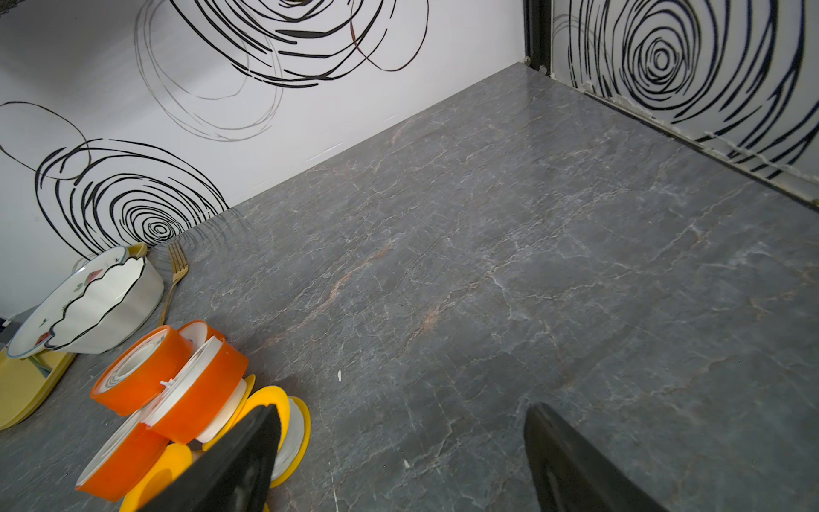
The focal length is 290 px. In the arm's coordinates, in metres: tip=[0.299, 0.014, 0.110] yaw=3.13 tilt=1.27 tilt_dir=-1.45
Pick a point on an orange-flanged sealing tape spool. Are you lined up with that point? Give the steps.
Orange-flanged sealing tape spool: pixel (129, 385)
Going straight down, the gripper lands at: (472, 476)
Error right in the picture ≈ -0.258 m
Error up in the picture ≈ 0.062 m
Picture right, in the arm's axes = (cos(yaw), sin(yaw)) = (cos(3.13), sin(3.13)) = (-1.000, 0.012)
Picture up, in the arm's axes = (-sin(yaw), cos(yaw)) = (-0.012, -1.000)
Move = error right × picture right + error up × picture up = -0.258 × (-1.000, 0.012) + 0.062 × (-0.012, -1.000) = (0.257, -0.065) m
New position = tip + move = (0.299, 0.014) + (0.257, -0.065) = (0.556, -0.051) m
Length of the move = √(0.257² + (-0.065)²) = 0.265 m
Lined up (within 0.02 m)? 0.265 ≥ 0.02, so no
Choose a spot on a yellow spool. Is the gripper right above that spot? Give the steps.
Yellow spool: pixel (175, 461)
Going straight down, the gripper lands at: (472, 476)
Error right in the picture ≈ -0.216 m
Error up in the picture ≈ 0.016 m
Picture right, in the arm's axes = (cos(yaw), sin(yaw)) = (cos(3.13), sin(3.13)) = (-1.000, 0.012)
Picture up, in the arm's axes = (-sin(yaw), cos(yaw)) = (-0.012, -1.000)
Move = error right × picture right + error up × picture up = -0.216 × (-1.000, 0.012) + 0.016 × (-0.012, -1.000) = (0.216, -0.019) m
New position = tip + move = (0.299, 0.014) + (0.216, -0.019) = (0.515, -0.005) m
Length of the move = √(0.216² + (-0.019)²) = 0.217 m
Lined up (within 0.02 m)? 0.217 ≥ 0.02, so no
